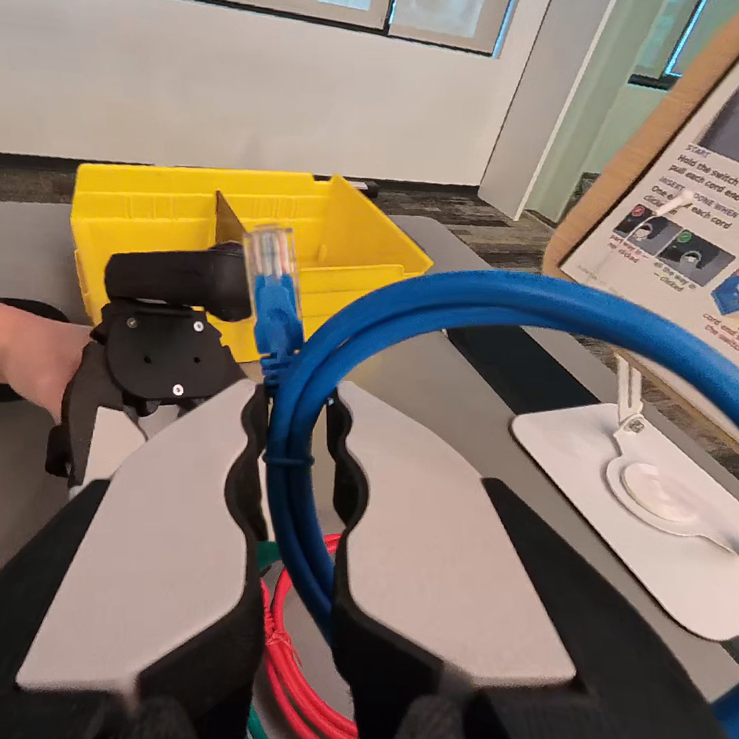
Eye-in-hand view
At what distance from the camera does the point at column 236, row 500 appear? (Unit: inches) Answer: 3.5
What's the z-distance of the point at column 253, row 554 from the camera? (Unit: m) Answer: 0.077
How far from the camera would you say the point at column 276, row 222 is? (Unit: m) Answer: 0.627
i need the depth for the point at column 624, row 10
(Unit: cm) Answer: 320.7
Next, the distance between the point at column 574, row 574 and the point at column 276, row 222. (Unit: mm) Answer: 600
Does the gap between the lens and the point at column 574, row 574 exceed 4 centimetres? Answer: Yes
